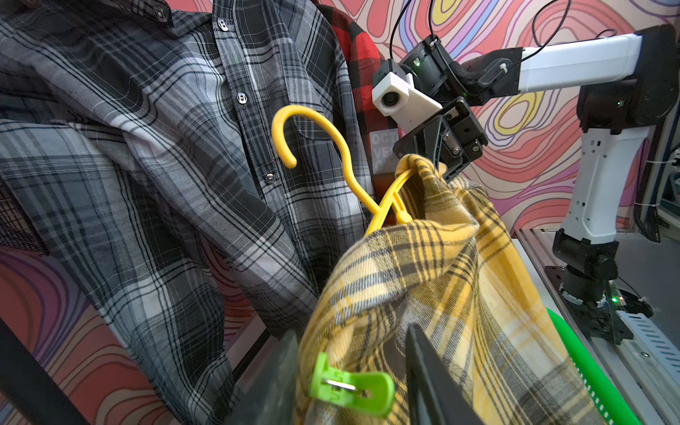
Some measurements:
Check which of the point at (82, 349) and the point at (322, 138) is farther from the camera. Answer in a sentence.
The point at (82, 349) is the more distant one.

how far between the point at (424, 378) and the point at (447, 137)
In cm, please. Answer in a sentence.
I get 26.8 centimeters.

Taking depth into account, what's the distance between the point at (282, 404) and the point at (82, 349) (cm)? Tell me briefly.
Looks like 51.0 centimeters.

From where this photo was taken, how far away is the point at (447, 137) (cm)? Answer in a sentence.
Its depth is about 27.9 centimeters.

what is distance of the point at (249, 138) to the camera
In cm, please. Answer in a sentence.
It's roughly 30.0 centimeters from the lens.

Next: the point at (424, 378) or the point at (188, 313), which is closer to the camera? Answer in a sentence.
That would be the point at (424, 378).

